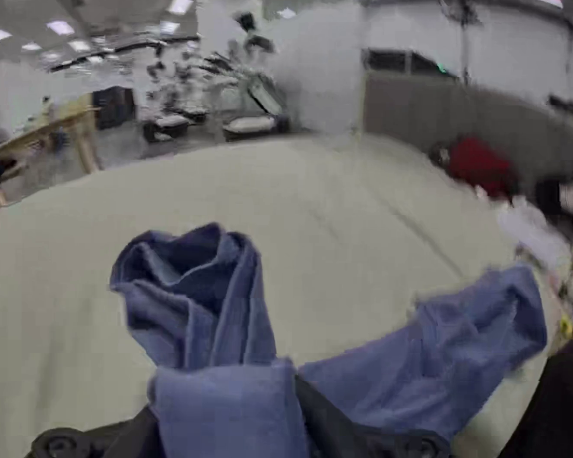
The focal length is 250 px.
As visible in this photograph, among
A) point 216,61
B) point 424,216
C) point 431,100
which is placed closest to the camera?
point 424,216

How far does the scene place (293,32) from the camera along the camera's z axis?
2.65 meters

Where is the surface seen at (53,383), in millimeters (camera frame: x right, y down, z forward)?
(-248, 171, 145)

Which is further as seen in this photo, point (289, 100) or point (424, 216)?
point (289, 100)

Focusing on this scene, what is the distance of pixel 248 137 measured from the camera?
2.35m

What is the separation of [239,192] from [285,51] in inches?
132.16

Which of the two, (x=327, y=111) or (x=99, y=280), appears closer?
(x=99, y=280)

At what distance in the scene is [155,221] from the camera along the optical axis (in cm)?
44.2

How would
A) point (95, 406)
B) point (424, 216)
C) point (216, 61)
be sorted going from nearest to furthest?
point (95, 406) < point (424, 216) < point (216, 61)

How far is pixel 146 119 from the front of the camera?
9.683ft

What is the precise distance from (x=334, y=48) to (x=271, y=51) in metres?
0.82

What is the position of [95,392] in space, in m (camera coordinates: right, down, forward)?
(-0.186, 0.166, 0.156)

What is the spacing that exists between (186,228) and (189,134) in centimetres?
368.8

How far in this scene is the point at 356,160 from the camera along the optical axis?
2.591 feet

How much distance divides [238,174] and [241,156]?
7.10 inches

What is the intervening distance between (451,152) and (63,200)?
1.33 meters

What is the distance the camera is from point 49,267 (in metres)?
0.30

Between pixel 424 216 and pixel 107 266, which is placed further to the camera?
pixel 424 216

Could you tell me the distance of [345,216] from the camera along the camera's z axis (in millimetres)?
473

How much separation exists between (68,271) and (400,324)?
0.51 metres

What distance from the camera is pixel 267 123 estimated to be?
233.9cm

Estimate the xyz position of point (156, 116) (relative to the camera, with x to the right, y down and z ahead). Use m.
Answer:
(-1.841, -1.722, 3.049)

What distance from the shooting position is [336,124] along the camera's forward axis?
2.84 metres
